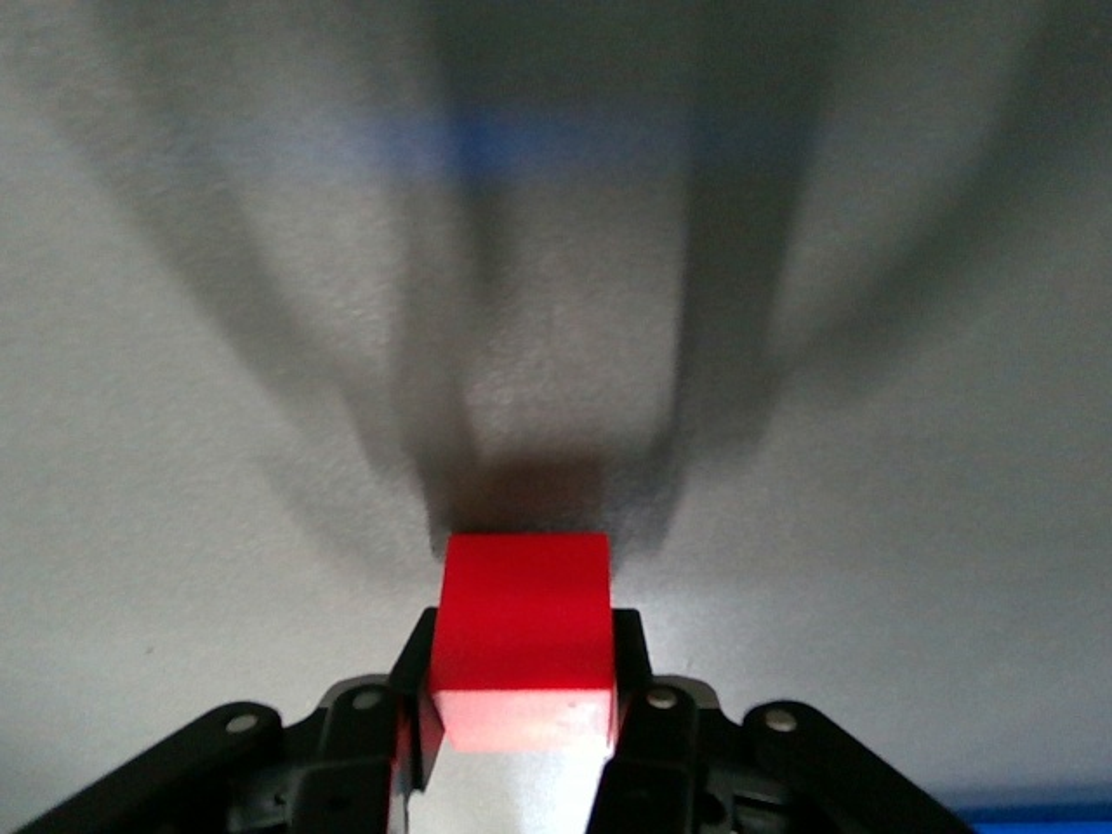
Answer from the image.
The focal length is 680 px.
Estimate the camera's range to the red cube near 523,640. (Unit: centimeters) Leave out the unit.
12.9
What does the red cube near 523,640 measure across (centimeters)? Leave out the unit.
3.5
